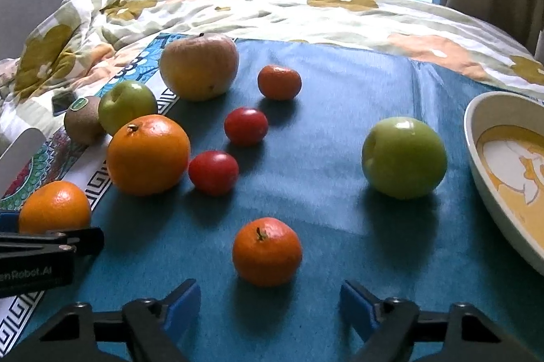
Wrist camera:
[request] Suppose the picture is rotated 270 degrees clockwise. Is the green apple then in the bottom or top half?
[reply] top
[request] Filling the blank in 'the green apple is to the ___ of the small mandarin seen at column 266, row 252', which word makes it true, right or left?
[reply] right
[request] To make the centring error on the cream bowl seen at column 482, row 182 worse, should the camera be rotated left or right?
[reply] left
